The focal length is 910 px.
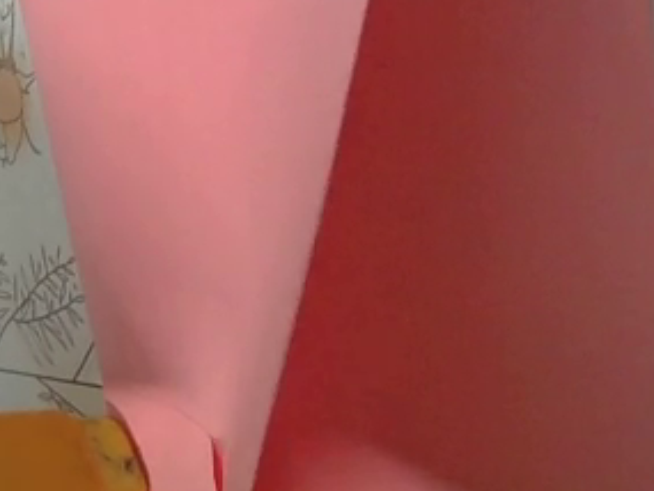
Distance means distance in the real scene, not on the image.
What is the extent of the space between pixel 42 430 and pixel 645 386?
78mm

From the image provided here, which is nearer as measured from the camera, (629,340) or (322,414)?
(629,340)

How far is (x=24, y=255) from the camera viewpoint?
162mm

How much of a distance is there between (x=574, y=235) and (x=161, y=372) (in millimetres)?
75

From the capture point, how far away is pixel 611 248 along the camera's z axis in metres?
0.08

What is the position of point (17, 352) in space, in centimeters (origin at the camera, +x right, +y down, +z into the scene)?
(-6.1, 2.1, 17.4)

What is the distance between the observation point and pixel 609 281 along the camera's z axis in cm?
8.1

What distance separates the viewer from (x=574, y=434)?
0.286ft

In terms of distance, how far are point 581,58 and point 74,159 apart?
88mm

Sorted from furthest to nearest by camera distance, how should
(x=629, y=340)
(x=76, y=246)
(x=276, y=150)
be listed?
1. (x=76, y=246)
2. (x=276, y=150)
3. (x=629, y=340)

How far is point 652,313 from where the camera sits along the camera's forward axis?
0.08 m

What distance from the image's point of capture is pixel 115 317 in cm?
14.3

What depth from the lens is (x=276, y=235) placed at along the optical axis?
11.0 centimetres

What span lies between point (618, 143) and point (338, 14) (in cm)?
3.2

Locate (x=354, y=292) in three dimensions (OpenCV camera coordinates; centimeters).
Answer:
(0.3, 0.5, 10.2)

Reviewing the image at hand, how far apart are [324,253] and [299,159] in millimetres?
11

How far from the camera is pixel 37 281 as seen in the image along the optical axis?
16.0cm

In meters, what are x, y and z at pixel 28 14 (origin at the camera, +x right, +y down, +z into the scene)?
(-0.048, -0.037, 0.140)

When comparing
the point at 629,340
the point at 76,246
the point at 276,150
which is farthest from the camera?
the point at 76,246

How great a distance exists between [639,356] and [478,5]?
0.110ft

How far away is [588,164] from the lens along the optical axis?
8.0 cm

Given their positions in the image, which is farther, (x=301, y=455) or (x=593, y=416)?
(x=301, y=455)

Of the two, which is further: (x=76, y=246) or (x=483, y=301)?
(x=76, y=246)
